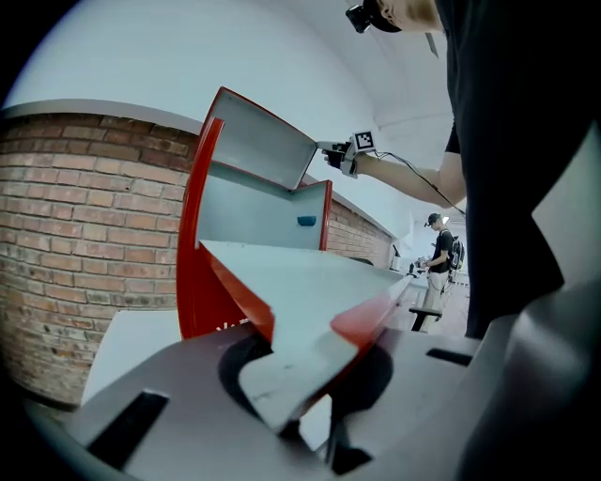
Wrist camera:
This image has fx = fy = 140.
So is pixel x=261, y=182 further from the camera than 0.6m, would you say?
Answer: no
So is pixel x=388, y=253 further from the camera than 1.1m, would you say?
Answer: yes
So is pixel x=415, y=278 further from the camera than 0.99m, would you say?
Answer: yes
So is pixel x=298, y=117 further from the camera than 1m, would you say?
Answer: no
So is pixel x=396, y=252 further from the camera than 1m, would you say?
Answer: yes
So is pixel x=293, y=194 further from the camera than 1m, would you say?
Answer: no
